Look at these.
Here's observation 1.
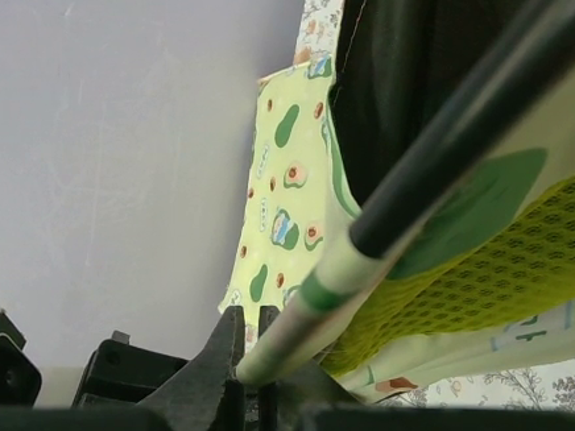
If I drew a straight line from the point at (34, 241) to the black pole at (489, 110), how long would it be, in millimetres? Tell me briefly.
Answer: Roughly 665 mm.
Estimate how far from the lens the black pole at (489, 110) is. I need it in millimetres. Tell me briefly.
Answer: Roughly 50 mm from the viewpoint.
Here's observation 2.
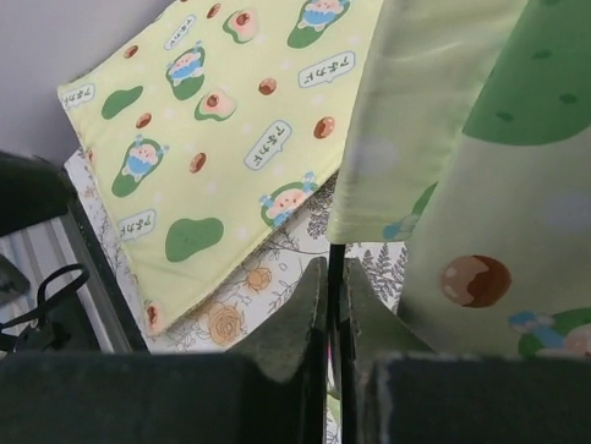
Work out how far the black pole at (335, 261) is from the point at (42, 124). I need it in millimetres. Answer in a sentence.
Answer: They're about 526 mm apart.
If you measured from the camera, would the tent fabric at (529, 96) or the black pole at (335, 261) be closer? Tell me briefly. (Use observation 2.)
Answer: The tent fabric, I think.
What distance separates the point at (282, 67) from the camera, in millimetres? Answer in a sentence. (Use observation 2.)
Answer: It's 381 mm away.
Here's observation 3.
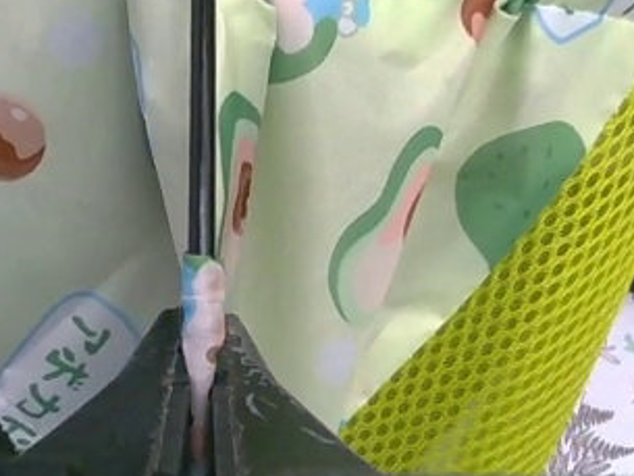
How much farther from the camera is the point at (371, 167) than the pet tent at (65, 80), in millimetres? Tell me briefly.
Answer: Roughly 27 mm farther from the camera.
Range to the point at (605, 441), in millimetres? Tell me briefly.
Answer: About 422 mm.
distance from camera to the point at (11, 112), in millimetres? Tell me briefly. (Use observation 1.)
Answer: Around 586 mm.
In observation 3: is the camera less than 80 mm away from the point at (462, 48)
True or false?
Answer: False
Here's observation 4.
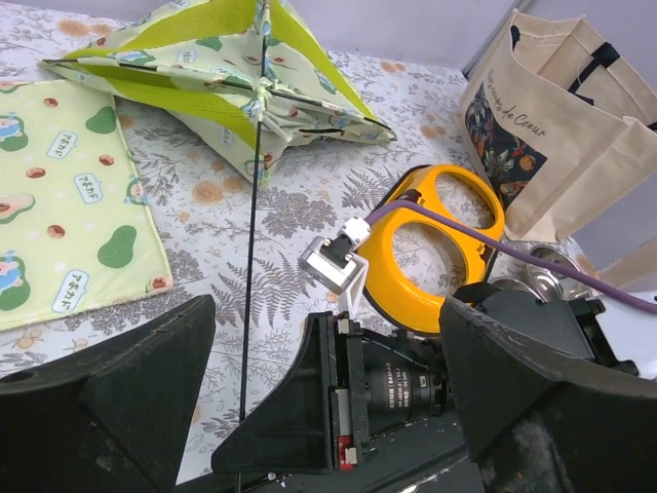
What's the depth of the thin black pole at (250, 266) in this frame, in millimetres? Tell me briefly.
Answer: 510 mm, roughly.
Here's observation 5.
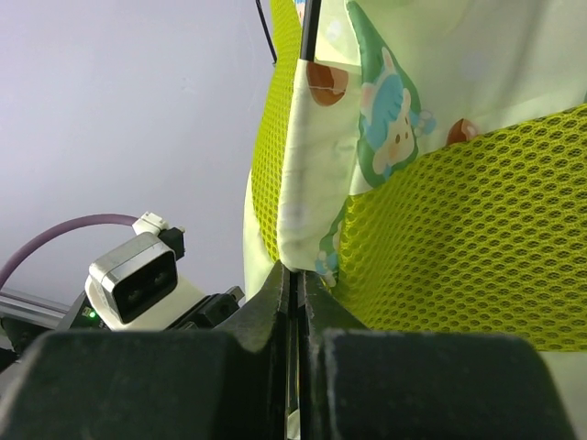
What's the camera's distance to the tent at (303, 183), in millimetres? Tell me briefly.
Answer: Somewhere near 120 mm.
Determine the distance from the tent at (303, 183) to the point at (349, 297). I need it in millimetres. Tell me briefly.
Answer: Close to 54 mm.
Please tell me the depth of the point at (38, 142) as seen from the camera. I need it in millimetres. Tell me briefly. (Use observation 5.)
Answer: 511 mm or so.
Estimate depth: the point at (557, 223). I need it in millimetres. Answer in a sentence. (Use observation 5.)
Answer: The point at (557, 223) sits about 147 mm away.
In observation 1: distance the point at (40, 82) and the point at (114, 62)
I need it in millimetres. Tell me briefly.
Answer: Around 90 mm, point to point.
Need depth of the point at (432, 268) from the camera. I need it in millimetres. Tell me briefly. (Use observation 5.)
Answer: Roughly 169 mm.
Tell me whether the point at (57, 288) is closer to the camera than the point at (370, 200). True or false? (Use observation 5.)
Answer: False
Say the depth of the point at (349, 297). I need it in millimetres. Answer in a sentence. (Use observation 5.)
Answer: The point at (349, 297) sits about 146 mm away.
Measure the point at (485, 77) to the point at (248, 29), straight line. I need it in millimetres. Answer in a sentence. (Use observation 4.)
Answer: The distance is about 439 mm.
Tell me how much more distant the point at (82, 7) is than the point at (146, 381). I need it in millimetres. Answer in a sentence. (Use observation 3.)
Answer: I'd say 30 mm.
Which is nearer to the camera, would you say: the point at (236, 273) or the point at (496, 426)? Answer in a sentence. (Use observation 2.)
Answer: The point at (496, 426) is closer.
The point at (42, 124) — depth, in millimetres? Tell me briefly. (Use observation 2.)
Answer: Estimated at 553 mm.
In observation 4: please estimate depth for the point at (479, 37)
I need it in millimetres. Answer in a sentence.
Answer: Its depth is about 994 mm.
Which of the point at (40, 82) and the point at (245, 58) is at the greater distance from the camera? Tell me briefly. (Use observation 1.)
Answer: Probably the point at (245, 58).
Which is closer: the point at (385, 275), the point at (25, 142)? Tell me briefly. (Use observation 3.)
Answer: Going with the point at (25, 142).
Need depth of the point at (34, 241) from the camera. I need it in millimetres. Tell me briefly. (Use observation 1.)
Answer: Approximately 624 mm.
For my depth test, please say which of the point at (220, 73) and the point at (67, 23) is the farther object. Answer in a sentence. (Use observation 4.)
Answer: The point at (67, 23) is further away.
